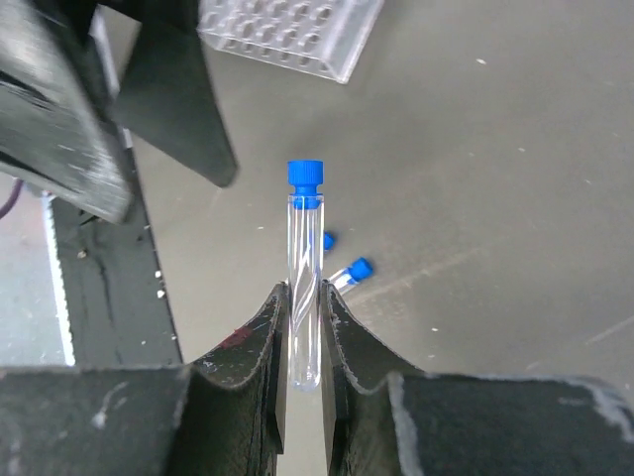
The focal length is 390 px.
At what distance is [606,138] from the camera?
0.685ft

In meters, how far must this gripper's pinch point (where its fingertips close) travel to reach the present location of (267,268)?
0.139

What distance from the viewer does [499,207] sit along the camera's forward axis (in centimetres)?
22.7

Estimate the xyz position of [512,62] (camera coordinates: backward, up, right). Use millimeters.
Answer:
(-234, 108, 119)

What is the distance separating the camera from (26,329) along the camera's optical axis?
380 millimetres

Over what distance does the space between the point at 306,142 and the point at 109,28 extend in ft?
0.904

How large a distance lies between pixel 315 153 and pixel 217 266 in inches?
4.53

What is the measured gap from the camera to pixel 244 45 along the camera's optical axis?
315 mm

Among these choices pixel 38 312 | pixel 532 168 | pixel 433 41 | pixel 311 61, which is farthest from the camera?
pixel 38 312

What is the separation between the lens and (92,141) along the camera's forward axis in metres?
0.108

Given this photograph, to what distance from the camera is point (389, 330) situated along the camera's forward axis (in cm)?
24.3

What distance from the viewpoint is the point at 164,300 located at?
0.319 meters

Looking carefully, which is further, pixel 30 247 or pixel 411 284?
pixel 30 247

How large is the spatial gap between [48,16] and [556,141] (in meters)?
0.238

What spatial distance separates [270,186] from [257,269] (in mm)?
63

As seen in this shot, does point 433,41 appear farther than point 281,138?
No

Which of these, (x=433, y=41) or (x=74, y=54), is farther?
(x=433, y=41)

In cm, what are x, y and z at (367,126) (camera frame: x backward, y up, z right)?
(-26.8, 7.9, 3.5)

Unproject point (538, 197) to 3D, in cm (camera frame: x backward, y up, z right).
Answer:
(-21.9, 2.5, 12.6)

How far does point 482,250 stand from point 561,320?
2.15 inches

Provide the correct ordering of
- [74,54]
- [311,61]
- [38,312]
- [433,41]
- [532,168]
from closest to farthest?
[74,54], [532,168], [433,41], [311,61], [38,312]

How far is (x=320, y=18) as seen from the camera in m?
0.259

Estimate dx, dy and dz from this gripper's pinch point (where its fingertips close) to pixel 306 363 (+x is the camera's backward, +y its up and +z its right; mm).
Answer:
(5, -25, 0)

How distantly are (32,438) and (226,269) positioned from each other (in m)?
0.273

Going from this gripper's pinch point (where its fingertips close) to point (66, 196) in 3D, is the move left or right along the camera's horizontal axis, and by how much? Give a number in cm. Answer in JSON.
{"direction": "left", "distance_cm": 7.1}

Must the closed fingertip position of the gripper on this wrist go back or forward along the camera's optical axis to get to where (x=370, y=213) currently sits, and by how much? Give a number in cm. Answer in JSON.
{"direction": "forward", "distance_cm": 10.9}

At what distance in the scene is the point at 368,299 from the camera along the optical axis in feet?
0.826
